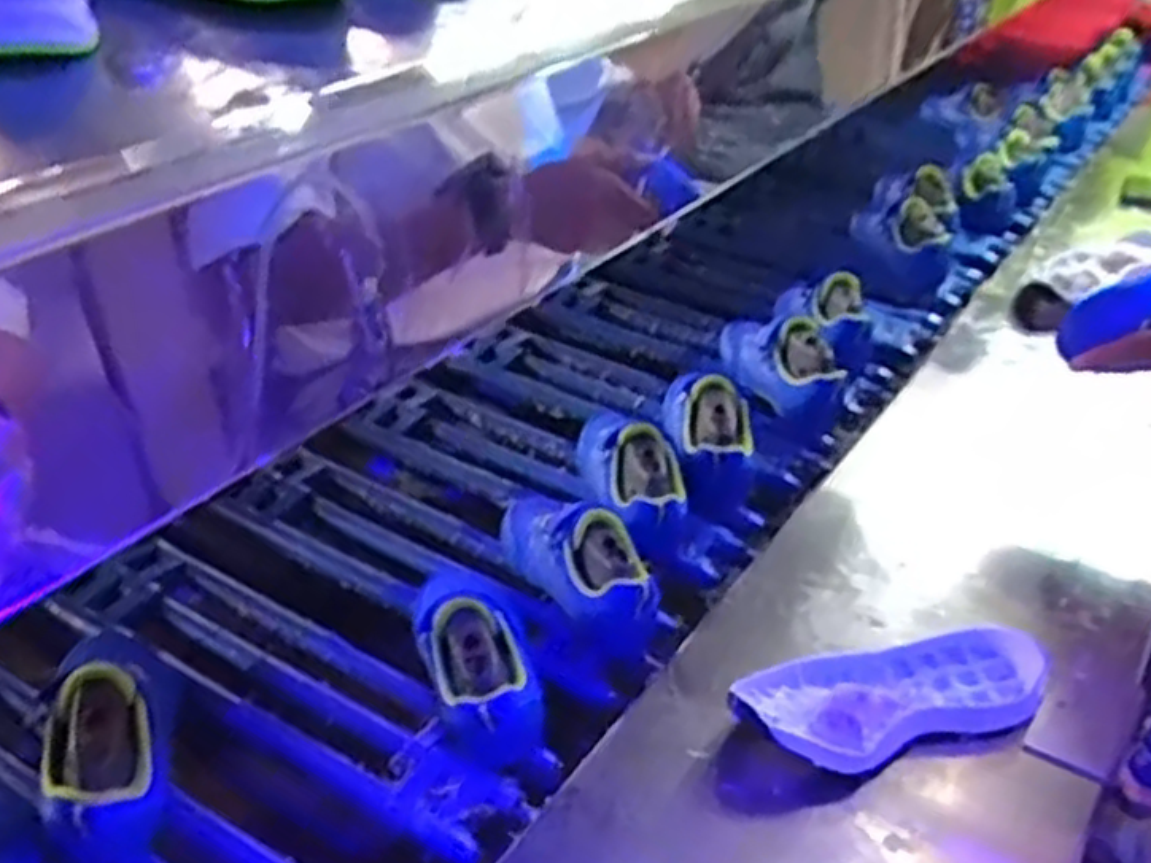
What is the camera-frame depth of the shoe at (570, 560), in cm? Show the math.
Edge pixels: (511, 502), (655, 624)
Real size across the line of sight ≈ 12.6 cm
Size in pixels = √((655 - 511)² + (624 - 502)²) = 189 px
Focal length ≈ 1020 px
Distance from the camera = focal length × real size / size in pixels = 1020 × 12.6 / 189 = 68.0 cm
